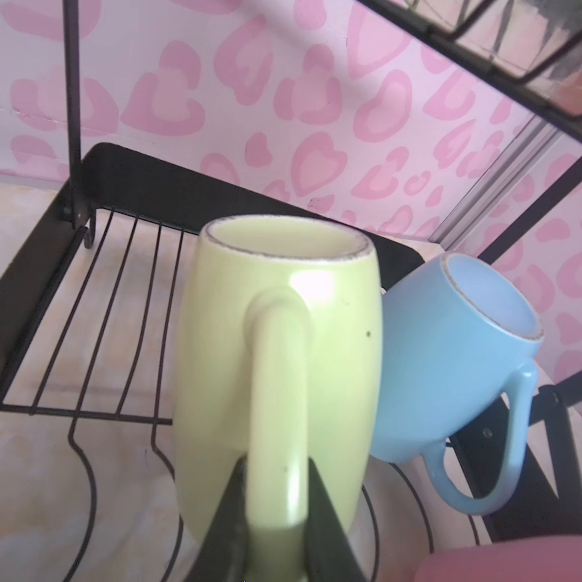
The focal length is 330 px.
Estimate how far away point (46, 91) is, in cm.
25.6
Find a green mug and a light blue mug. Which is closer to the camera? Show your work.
Green mug: pixel (274, 313), depth ≈ 8.1 cm
Light blue mug: pixel (450, 363), depth ≈ 15.4 cm
Compare the depths: 8.1 < 15.4
Closer to the camera: green mug
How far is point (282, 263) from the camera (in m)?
0.086
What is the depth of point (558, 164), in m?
0.446
